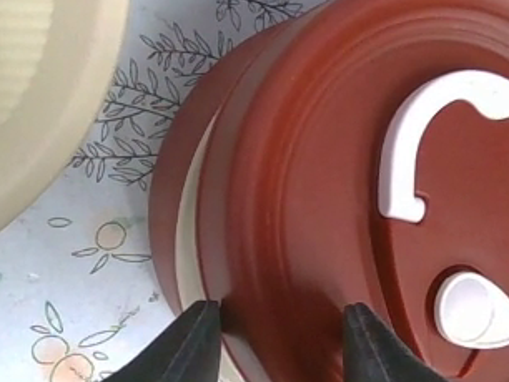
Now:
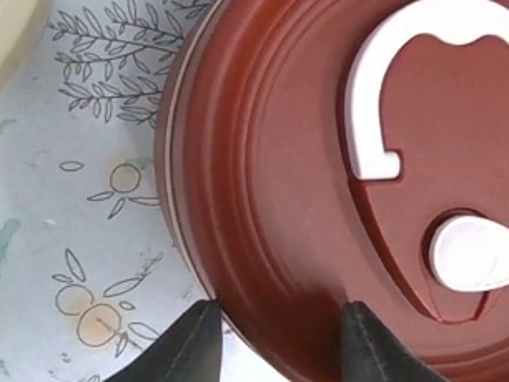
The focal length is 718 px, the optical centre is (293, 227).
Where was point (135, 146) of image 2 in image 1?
[125, 206]
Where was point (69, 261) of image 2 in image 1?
[48, 313]
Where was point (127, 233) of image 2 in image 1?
[107, 287]
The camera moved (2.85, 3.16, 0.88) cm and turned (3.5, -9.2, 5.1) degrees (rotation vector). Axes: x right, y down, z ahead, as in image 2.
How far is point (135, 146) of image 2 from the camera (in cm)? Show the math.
Same point in image 1: (125, 206)
Lens distortion: small
Without the rotation = (125, 206) rotated by (-3.5, 9.2, -5.1) degrees = (244, 259)
Shift in y = 259 − 146 = 113 px
Pixels from centre = 259 − 227 = 32 px
Depth = (focal length × move down − pixels from centre × move ahead) / shift = (718 × 3.16 − 32 × 0.88) / 113 = (2268.88 − 28.16) / 113 = 2240.72 / 113 = 19.8 cm
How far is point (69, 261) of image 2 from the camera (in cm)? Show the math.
Same point in image 1: (48, 313)
Lens distortion: small
Without the rotation = (48, 313) rotated by (-3.5, 9.2, -5.1) degrees = (179, 369)
Shift in x = 179 − 69 = 110 px
Pixels from centre = 179 − 293 = -114 px
Depth = (focal length × move right − pixels from centre × move ahead) / shift = (718 × 2.85 − (-114) × 0.88) / 110 = (2046.3 − (-100.32)) / 110 = 2146.62 / 110 = 19.5 cm
